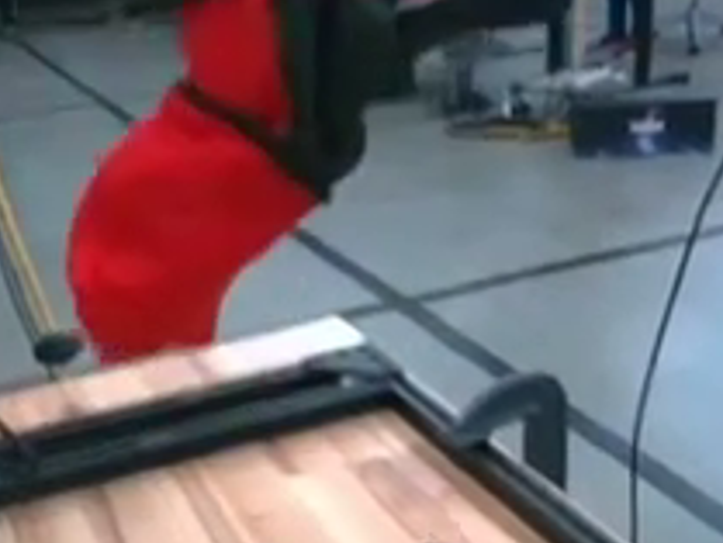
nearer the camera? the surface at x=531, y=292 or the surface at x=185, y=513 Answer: surface at x=185, y=513
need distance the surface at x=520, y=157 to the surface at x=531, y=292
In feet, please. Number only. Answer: 5
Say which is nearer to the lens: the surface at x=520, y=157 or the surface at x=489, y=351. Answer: surface at x=489, y=351
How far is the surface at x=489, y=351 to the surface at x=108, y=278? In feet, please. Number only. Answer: 9
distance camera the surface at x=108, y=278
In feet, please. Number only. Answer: 1
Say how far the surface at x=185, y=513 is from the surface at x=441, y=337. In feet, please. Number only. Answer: 8
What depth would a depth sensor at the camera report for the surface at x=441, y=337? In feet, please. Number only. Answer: 10
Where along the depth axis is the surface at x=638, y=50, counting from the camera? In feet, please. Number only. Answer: 17
